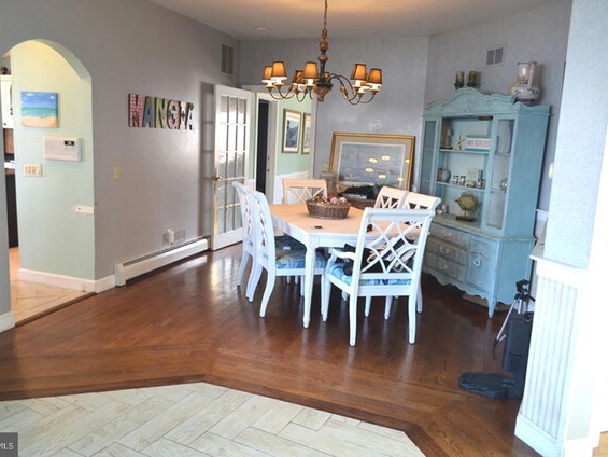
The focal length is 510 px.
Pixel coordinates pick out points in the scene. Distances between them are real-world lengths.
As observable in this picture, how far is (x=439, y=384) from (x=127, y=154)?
331cm

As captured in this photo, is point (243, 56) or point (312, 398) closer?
point (312, 398)

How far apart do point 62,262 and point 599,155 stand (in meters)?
4.10

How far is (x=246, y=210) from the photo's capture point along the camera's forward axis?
4.42m

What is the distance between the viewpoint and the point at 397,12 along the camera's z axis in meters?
4.89

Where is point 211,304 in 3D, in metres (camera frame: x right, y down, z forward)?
(-0.77, 0.63, 4.28)

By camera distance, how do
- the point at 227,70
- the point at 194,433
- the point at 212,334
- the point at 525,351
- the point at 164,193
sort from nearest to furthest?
1. the point at 194,433
2. the point at 525,351
3. the point at 212,334
4. the point at 164,193
5. the point at 227,70

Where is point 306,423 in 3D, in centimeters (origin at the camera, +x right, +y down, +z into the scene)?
(1, 99, 262)

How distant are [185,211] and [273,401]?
3395mm

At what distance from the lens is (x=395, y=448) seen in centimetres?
245

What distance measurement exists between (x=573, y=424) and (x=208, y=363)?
199cm

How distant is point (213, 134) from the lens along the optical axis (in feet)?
19.7

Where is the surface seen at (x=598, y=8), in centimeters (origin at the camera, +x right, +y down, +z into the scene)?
(117, -87, 208)

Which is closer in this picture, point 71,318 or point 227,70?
point 71,318

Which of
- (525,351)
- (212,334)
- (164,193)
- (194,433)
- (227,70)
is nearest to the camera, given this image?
(194,433)

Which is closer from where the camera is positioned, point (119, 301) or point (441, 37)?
point (119, 301)

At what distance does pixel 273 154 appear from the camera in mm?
7954

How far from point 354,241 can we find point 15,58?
3.20m

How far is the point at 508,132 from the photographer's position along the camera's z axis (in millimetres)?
4446

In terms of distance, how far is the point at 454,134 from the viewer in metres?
5.33

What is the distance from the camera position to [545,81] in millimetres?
4404

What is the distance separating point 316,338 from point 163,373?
114 centimetres

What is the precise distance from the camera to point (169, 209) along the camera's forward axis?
215 inches
